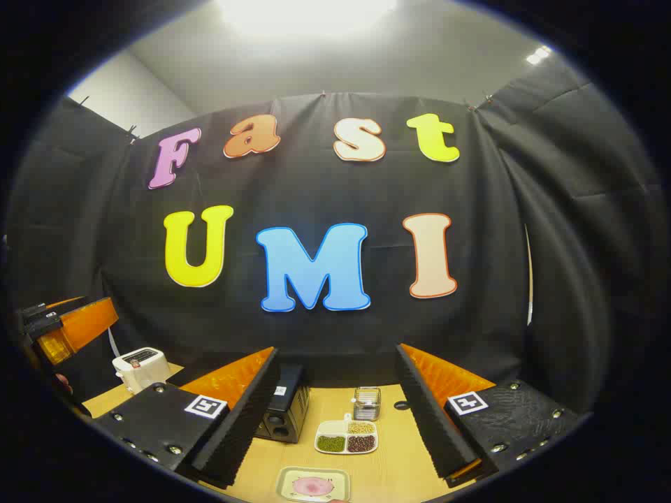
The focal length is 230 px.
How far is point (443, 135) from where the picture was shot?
674 millimetres

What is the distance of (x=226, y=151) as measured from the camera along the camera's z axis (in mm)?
701

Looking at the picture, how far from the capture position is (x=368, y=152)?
27.00 inches

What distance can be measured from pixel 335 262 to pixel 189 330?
0.615 metres

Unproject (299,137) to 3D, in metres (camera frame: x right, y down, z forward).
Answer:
(-0.127, -0.467, 0.697)

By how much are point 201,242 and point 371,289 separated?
1.953 feet

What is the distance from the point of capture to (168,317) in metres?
0.643

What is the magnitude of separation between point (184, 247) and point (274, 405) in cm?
64.5

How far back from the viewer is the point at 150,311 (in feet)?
2.094

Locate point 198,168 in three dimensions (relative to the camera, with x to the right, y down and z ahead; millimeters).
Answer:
(-529, -373, 691)

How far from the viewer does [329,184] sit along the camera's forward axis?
0.679m

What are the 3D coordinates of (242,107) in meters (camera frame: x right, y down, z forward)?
(-0.403, -0.727, 0.721)

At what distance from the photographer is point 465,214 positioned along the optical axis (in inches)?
25.54

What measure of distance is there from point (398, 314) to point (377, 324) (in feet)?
0.245

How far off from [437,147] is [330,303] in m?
0.722

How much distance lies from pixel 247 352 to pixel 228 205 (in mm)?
578

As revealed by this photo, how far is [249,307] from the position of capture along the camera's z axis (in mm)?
659

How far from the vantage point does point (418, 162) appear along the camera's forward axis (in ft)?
2.209
